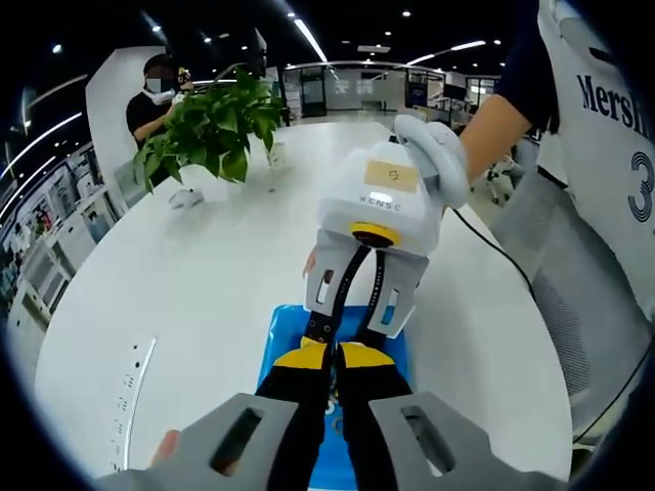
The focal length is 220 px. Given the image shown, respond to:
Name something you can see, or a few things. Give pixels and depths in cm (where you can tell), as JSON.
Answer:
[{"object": "person", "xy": [154, 102]}, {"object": "potted plant", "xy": [220, 122], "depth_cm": 31.9}, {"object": "container", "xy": [278, 344], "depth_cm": 18.7}]

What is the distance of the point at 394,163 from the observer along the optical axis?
0.325ft

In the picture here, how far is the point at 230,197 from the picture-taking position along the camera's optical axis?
1.709ft

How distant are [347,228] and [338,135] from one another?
3.531 feet

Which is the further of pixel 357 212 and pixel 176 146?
pixel 176 146

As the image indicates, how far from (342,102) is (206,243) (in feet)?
20.766

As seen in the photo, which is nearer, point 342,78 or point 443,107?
point 443,107

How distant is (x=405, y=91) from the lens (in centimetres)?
463.6

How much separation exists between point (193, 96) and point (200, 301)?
47.4cm

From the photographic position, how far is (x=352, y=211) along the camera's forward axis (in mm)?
100

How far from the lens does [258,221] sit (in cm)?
42.0

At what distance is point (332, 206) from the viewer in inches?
4.05

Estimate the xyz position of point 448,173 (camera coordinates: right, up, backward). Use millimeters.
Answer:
(60, 37, -93)

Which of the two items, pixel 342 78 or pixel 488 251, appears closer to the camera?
pixel 488 251

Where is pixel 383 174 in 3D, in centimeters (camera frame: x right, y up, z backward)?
(2.5, 3.4, -9.8)

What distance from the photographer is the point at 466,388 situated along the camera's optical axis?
0.157m

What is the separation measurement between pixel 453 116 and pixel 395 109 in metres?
1.816

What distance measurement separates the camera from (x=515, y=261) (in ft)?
0.973
